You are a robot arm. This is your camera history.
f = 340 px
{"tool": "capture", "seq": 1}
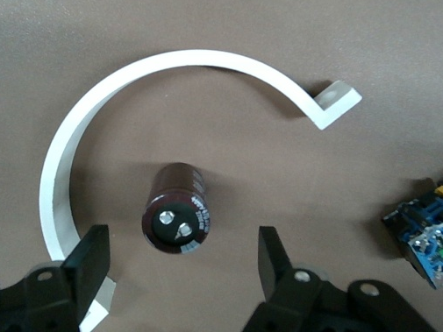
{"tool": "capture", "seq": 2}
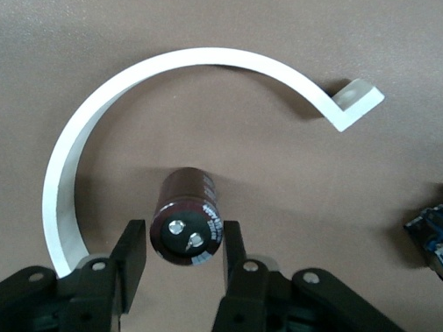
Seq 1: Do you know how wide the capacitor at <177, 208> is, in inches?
1.1 inches or so.

